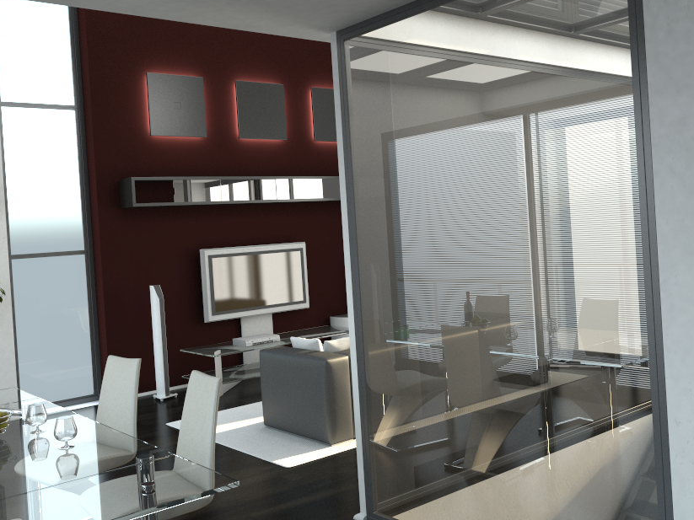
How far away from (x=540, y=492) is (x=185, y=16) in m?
2.74

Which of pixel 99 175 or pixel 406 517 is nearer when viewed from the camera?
pixel 406 517

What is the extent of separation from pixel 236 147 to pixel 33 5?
258 cm

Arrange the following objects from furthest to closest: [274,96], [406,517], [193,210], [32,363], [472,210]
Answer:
[274,96] > [193,210] > [32,363] > [406,517] > [472,210]

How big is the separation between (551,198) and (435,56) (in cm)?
93

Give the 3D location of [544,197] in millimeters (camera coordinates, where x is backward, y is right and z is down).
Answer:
(-3135, 824, -261)

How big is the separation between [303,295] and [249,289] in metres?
0.77

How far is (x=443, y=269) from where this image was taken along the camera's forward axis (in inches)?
142

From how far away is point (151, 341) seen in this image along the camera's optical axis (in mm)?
7951

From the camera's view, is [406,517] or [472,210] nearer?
[472,210]

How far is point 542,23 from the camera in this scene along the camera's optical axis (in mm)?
3071

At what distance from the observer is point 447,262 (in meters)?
3.58

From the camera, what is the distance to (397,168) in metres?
3.79

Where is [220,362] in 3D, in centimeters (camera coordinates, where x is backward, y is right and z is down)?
(-767, -130, 105)

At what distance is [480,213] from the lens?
3.40 m

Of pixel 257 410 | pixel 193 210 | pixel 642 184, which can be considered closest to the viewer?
pixel 642 184

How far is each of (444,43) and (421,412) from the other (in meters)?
1.81

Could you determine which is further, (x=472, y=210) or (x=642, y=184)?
(x=472, y=210)

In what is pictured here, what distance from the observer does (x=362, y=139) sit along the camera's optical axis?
397 centimetres

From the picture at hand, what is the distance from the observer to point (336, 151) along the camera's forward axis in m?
9.61

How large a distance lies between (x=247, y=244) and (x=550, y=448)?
19.6ft

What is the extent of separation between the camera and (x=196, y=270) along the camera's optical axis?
8.31 metres

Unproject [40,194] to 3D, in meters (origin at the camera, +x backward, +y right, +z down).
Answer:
(-7.42, -3.07, -0.66)
